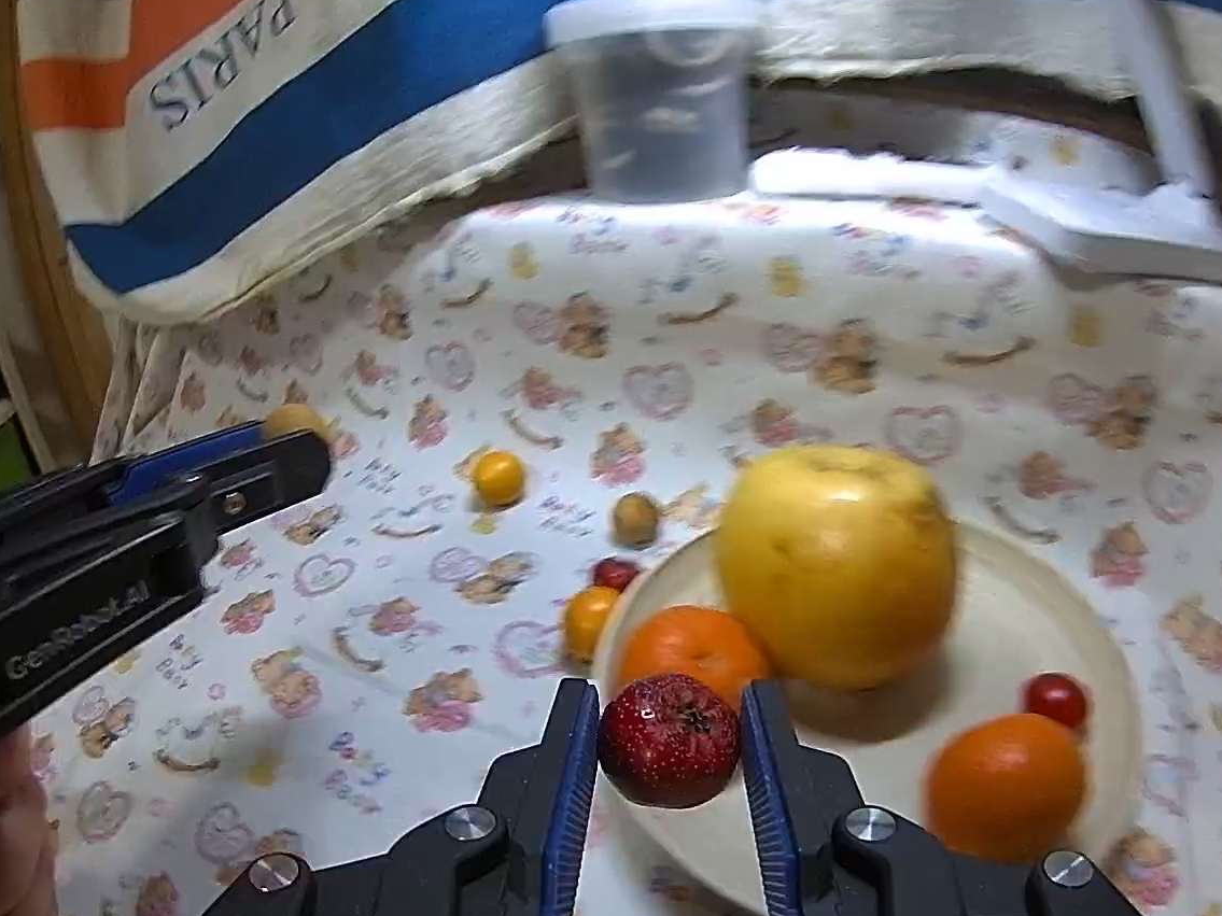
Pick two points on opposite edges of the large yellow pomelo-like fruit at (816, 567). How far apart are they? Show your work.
Real span ≈ 8.1 cm
Endpoints: (717, 567), (957, 567)
Span in pixels = 957 − 717 = 240 px
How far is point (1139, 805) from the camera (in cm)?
17.8
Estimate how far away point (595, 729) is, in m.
0.112
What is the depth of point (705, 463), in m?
0.339
